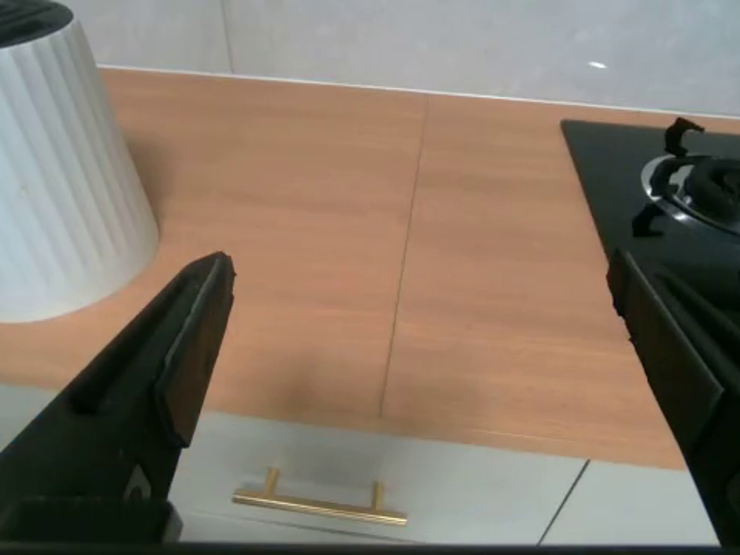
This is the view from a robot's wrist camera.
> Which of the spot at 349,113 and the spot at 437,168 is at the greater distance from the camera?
It would be the spot at 349,113.
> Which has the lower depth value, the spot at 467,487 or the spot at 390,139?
That's the spot at 467,487.
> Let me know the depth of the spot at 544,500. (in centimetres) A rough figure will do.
The spot at 544,500 sits about 40 centimetres away.
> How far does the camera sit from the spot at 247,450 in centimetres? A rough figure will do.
Estimated at 40 centimetres.
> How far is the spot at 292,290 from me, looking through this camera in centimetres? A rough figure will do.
44 centimetres or so.
